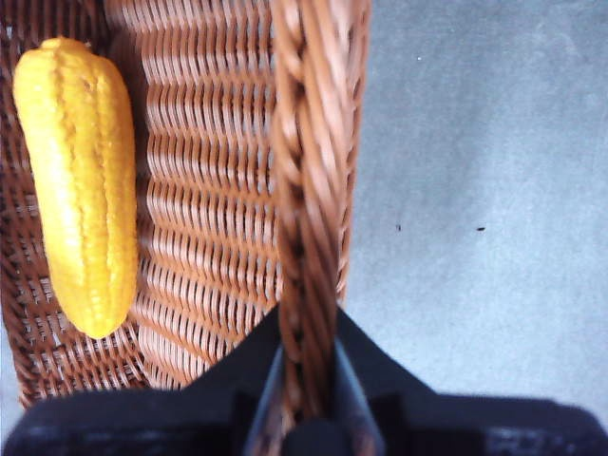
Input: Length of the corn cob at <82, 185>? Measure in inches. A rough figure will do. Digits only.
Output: 5
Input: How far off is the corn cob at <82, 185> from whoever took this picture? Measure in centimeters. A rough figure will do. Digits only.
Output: 19
